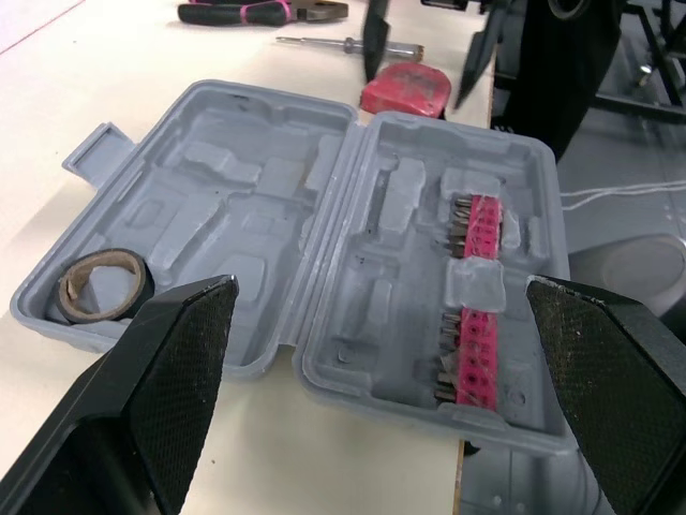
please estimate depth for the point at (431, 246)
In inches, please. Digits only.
9.0
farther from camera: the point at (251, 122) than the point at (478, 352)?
yes
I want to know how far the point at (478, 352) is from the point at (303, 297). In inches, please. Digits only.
3.2
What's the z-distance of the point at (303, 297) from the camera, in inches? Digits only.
7.6
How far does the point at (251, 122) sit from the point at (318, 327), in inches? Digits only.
6.8
